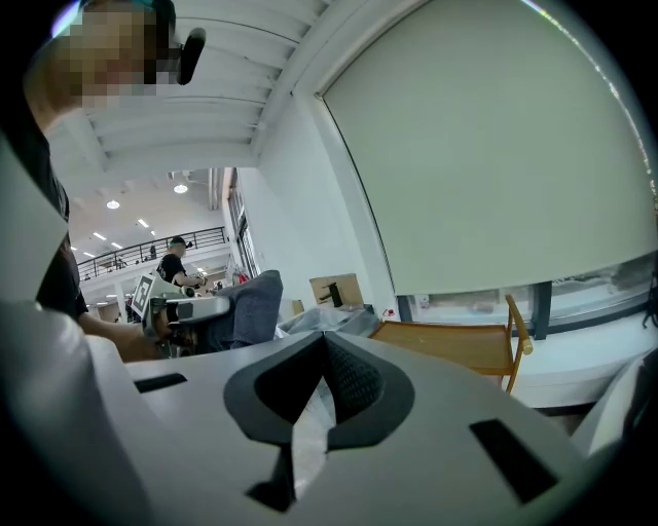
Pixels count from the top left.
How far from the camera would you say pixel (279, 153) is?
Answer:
That's 1471 millimeters.
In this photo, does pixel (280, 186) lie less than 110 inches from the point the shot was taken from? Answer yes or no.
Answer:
Yes
